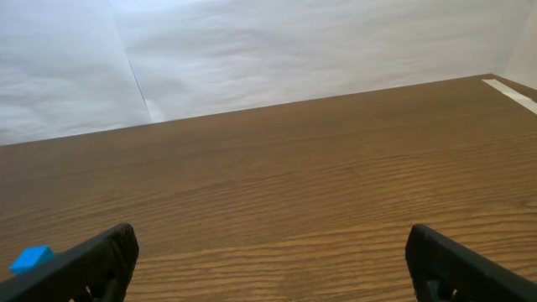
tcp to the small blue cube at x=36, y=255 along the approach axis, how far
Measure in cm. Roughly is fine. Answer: Around 14 cm
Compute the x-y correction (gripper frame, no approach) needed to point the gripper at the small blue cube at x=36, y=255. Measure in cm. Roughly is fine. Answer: Left by 26 cm; down by 17 cm
